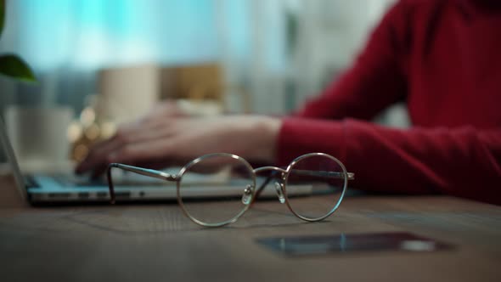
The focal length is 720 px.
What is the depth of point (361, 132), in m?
0.65
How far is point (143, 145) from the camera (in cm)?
68.6
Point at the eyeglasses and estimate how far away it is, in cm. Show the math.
Pixel: (238, 185)
Endpoints: (109, 185), (353, 178)
Span in the image = √((353 − 109)² + (185 − 178)²) = 244 px
Physical span ≈ 17.5 cm
Depth = focal length × physical span / span in the image = 720 × 17.5 / 244 = 51.6 cm
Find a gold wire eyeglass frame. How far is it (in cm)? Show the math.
Pixel: (249, 188)
Endpoints: (108, 182), (352, 178)
Span in the image = √((352 − 108)² + (182 − 178)²) = 244 px
Physical span ≈ 16.6 cm
Depth = focal length × physical span / span in the image = 720 × 16.6 / 244 = 49.0 cm
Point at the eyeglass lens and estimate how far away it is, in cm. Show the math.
Pixel: (216, 188)
Endpoints: (181, 203), (253, 173)
Span in the image = √((253 − 181)² + (203 − 173)²) = 78 px
Physical span ≈ 5.6 cm
Depth = focal length × physical span / span in the image = 720 × 5.6 / 78 = 51.7 cm
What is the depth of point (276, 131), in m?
0.67
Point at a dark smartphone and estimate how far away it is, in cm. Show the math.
Pixel: (352, 244)
Endpoints: (257, 242), (451, 245)
Span in the image = √((451 − 257)² + (245 − 242)²) = 194 px
Physical span ≈ 10.9 cm
Depth = focal length × physical span / span in the image = 720 × 10.9 / 194 = 40.5 cm
